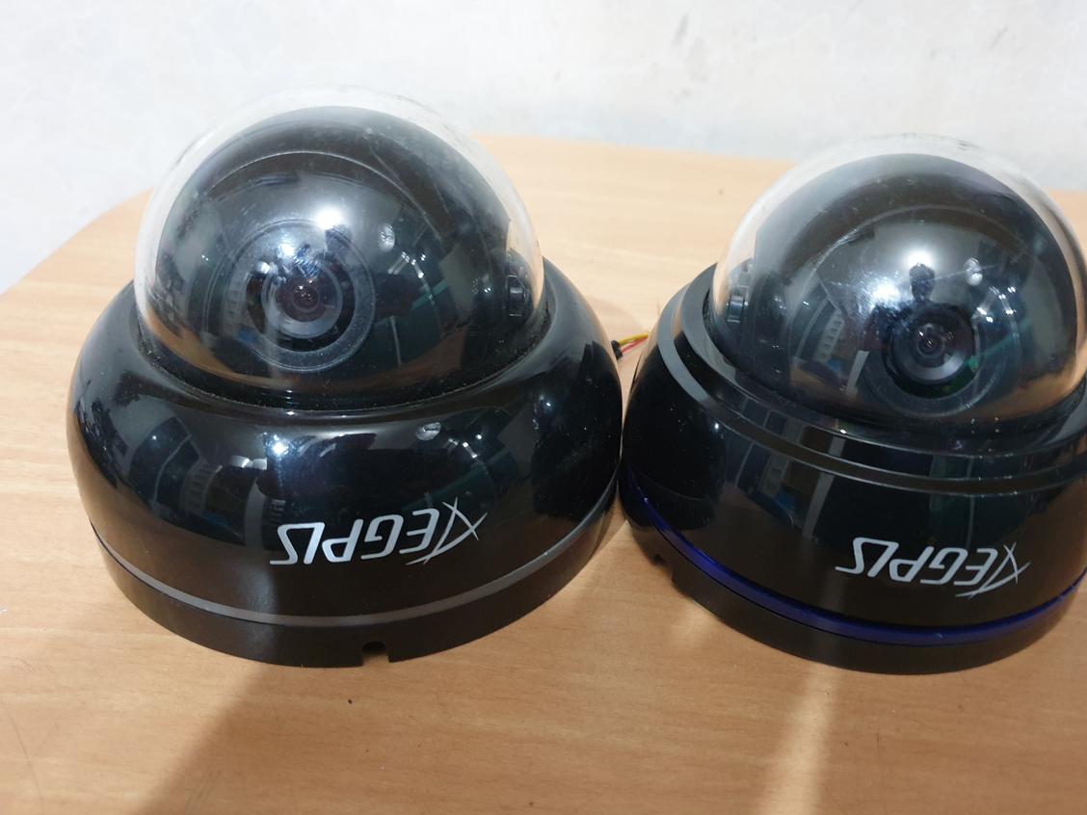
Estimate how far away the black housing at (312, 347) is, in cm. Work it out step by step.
Edges: (348, 95), (348, 667)
True span ≈ 11.9 cm
Apparent span = 667 - 95 = 572 px
Focal length ≈ 930 px
Depth = focal length * true span / apparent span = 930 * 11.9 / 572 = 19.3 cm
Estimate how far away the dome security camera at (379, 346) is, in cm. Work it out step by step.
Edges: (343, 92), (343, 664)
True span ≈ 11.9 cm
Apparent span = 664 - 92 = 572 px
Depth = focal length * true span / apparent span = 930 * 11.9 / 572 = 19.3 cm
